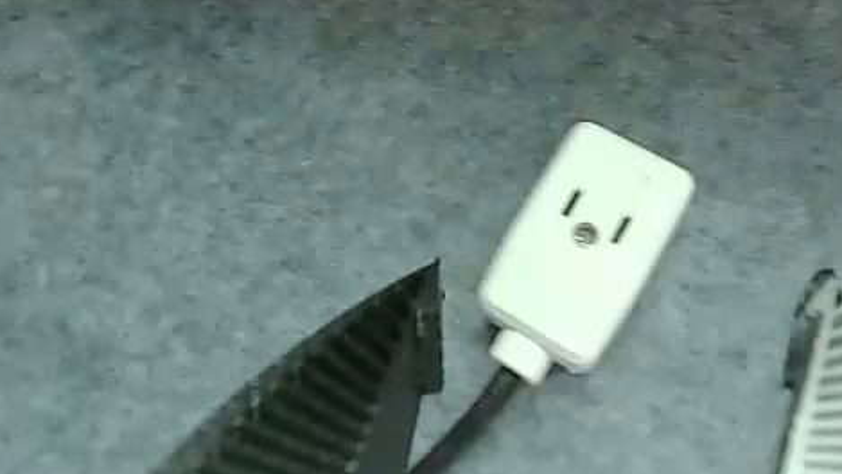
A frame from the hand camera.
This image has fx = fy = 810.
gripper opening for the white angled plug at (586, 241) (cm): 3.1
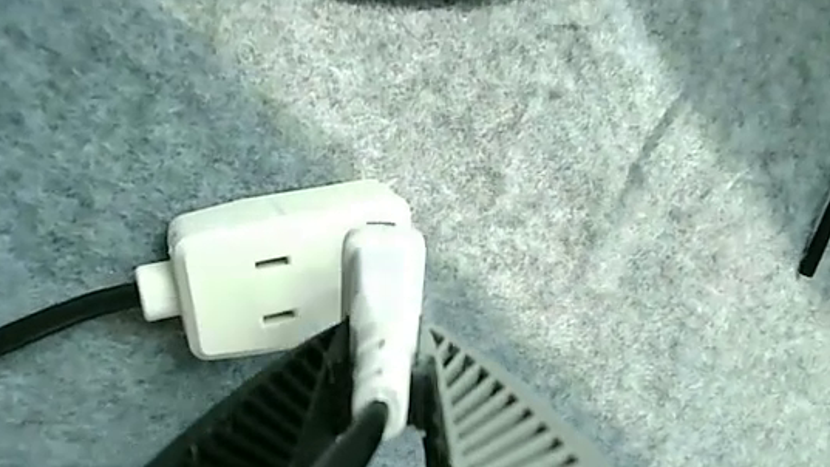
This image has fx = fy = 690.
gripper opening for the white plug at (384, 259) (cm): 1.2
